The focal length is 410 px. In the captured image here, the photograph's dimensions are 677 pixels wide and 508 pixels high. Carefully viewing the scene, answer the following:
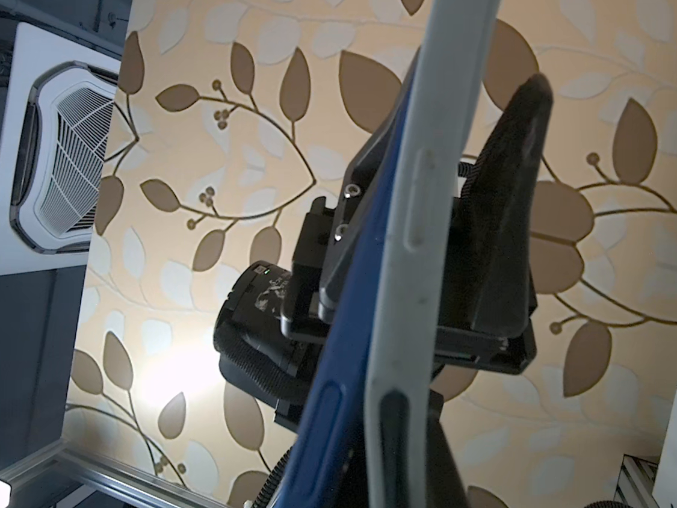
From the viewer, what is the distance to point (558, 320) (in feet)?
1.821

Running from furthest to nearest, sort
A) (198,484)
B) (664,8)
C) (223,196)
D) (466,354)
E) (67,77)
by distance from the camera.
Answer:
1. (67,77)
2. (198,484)
3. (223,196)
4. (664,8)
5. (466,354)

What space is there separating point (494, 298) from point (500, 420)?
0.549m

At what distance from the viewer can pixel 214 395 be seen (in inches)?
29.90

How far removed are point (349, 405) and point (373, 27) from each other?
646mm

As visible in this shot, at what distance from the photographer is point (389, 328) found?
65 millimetres

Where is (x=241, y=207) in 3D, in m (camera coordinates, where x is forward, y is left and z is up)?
(0.710, 0.156, 0.076)

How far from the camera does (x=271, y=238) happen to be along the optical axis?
0.697 m

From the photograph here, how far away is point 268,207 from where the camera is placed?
0.694 meters

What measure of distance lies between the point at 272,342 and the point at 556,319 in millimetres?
475

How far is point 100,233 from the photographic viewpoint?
0.807 meters

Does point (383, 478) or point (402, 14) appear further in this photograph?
point (402, 14)

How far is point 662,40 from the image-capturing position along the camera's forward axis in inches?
18.57

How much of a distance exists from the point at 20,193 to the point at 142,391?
151.8 centimetres

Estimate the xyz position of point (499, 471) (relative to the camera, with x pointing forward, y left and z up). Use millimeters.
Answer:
(606, -244, -302)

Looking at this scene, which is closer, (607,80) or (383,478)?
(383,478)

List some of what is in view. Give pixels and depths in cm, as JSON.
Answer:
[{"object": "blue phone", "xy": [339, 359], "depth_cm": 7.2}, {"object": "phone case", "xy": [436, 142], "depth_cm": 6.4}]

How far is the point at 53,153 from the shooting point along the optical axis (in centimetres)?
193.7
